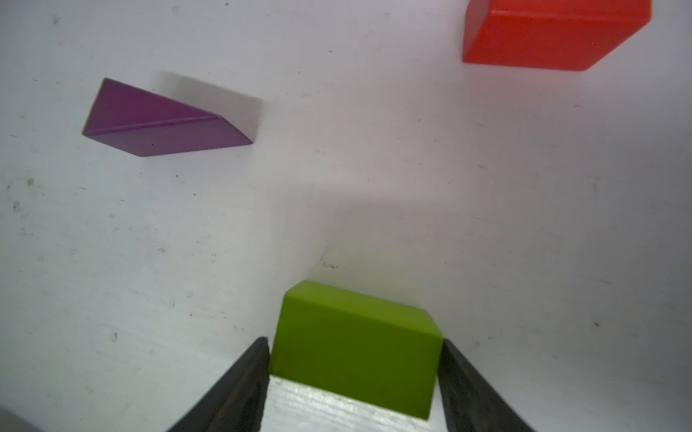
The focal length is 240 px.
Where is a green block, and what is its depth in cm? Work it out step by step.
Location: (356, 345)
Edges: (277, 327), (437, 367)
Apparent size = √((437 - 277)² + (367 - 327)²) = 165 px
Actual size ≈ 5.8 cm
Distance = focal length · actual size / apparent size = 240 · 5.8 / 165 = 8.4 cm
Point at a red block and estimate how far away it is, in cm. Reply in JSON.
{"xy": [529, 33], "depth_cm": 10.1}
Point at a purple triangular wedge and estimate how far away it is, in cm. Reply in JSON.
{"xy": [138, 122], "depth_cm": 10.6}
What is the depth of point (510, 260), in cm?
11.5
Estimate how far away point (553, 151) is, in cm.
11.6
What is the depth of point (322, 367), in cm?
8.6
